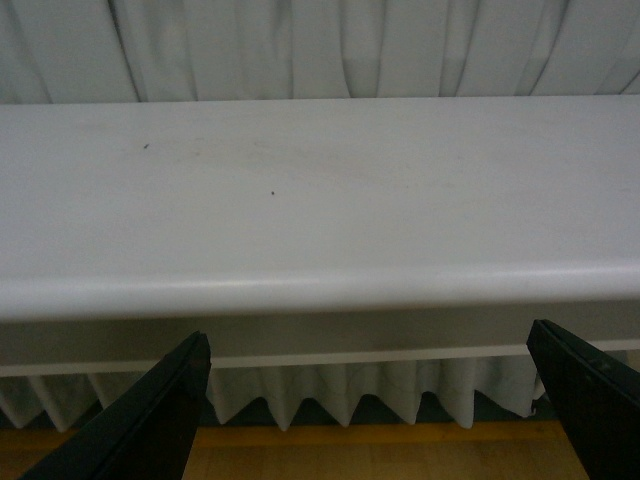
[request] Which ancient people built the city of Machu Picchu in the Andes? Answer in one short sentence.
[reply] The Inca built Machu Picchu.
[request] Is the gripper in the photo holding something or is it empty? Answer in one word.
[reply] Empty
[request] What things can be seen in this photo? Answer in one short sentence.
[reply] A white tabletop, pleated pale cloth above and below it, a wooden floor and two dark gripper fingers are in view.
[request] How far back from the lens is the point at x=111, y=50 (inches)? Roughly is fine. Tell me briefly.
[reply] Roughly 21 inches from the viewpoint.
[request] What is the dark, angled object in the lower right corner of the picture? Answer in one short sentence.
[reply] It is one of the gripper's fingers.
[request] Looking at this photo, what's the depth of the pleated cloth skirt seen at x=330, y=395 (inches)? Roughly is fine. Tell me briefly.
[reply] About 35 inches.
